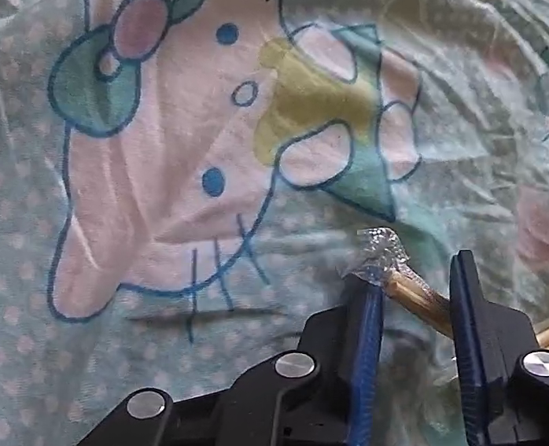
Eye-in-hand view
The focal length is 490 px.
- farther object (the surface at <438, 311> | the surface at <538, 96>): The surface at <538, 96>
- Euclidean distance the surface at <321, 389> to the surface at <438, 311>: 5.3 centimetres
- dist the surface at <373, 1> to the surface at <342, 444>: 13.8 centimetres
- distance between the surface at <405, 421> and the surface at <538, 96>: 15.5 centimetres
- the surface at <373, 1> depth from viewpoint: 15.1 centimetres
